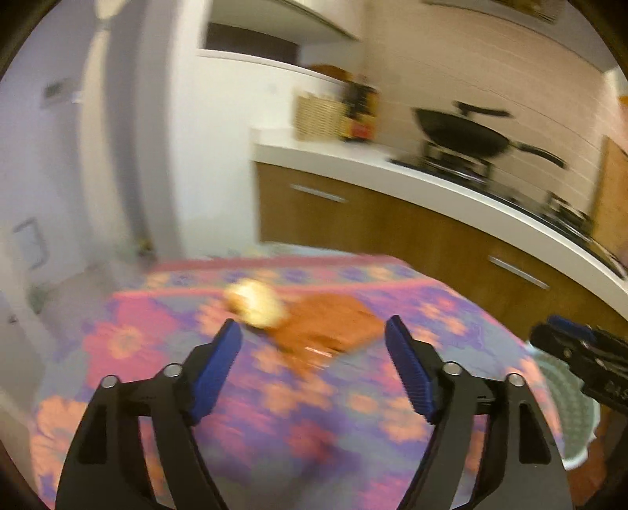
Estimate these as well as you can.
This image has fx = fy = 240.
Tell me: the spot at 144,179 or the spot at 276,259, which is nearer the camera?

The spot at 276,259.

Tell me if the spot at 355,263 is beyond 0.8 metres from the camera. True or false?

False.

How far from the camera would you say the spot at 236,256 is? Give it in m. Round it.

Approximately 0.33 metres.

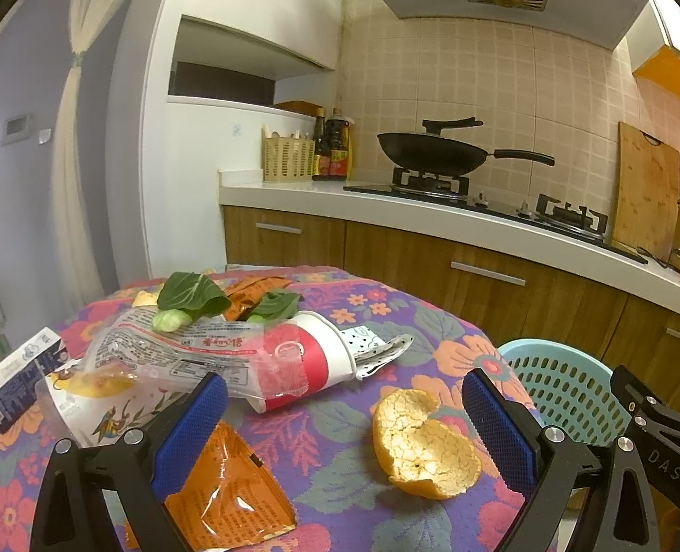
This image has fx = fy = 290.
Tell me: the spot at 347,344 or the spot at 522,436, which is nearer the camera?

The spot at 522,436.

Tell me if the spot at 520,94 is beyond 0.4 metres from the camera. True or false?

True.

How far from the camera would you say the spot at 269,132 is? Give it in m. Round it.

Approximately 0.83 metres.

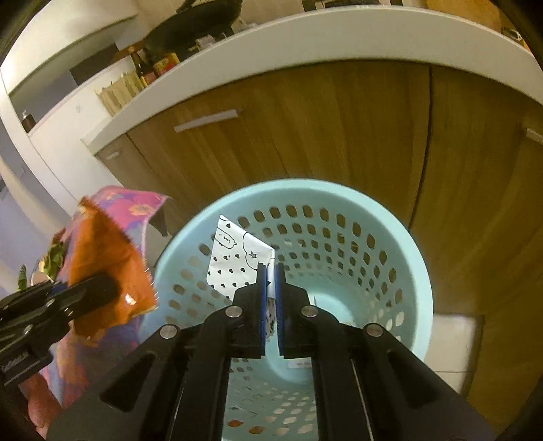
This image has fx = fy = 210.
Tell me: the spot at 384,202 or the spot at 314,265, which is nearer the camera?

The spot at 384,202.

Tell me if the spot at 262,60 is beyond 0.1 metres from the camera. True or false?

True.

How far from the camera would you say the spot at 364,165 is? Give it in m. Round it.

Approximately 0.24 metres.

